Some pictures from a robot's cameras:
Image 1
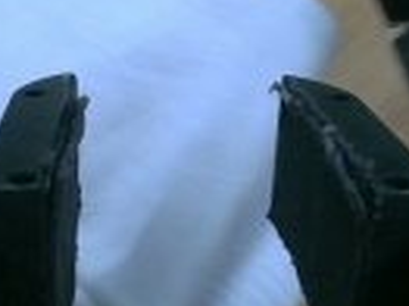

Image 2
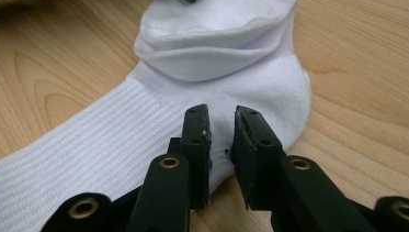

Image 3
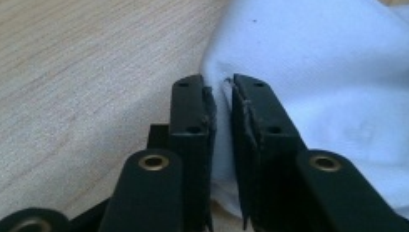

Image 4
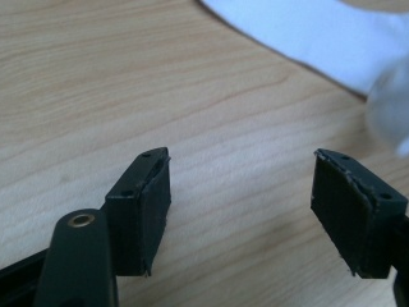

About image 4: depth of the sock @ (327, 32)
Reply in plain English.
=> Approximately 176 mm.
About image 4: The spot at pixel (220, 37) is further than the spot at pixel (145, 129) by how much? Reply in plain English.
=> It's 39 mm deeper.
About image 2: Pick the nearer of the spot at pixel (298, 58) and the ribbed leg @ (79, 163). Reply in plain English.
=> The ribbed leg @ (79, 163) is nearer the lens.
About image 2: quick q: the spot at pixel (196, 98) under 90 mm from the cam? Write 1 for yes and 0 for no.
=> 0
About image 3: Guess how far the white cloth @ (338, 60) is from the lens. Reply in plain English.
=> The camera is 103 mm from the white cloth @ (338, 60).
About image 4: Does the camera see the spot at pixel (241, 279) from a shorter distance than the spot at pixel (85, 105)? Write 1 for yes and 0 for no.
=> 1
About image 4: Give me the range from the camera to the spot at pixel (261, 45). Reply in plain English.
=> Close to 163 mm.
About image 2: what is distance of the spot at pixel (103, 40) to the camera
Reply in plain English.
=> Somewhere near 154 mm.
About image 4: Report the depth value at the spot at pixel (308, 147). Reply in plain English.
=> About 131 mm from the camera.
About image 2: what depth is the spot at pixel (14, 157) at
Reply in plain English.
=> The spot at pixel (14, 157) sits about 100 mm away.
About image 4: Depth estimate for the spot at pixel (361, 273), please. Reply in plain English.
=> It's about 69 mm away.
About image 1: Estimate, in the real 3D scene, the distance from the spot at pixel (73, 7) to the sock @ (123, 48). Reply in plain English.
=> About 15 mm apart.
